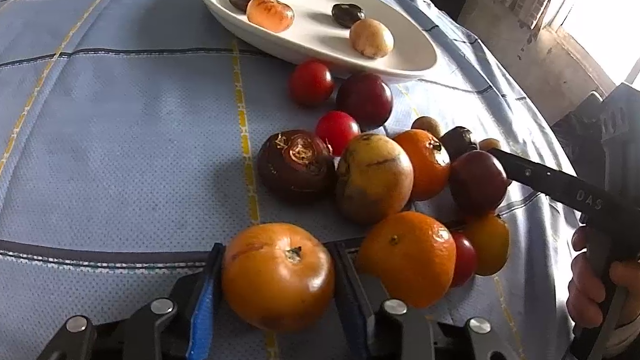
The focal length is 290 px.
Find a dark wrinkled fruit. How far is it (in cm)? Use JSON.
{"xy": [296, 164], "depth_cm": 14.4}
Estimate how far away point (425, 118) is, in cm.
19.8
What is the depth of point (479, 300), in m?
0.140
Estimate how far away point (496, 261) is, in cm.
13.2
